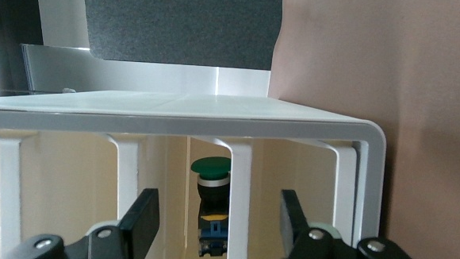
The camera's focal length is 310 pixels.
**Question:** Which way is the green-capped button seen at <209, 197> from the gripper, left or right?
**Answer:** Left.

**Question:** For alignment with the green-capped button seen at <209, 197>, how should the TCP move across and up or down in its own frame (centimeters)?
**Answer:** Left: 1.3 centimeters, down: 2.9 centimeters.

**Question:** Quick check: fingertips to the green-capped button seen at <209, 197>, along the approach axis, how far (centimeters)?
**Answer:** 8.9 centimeters.

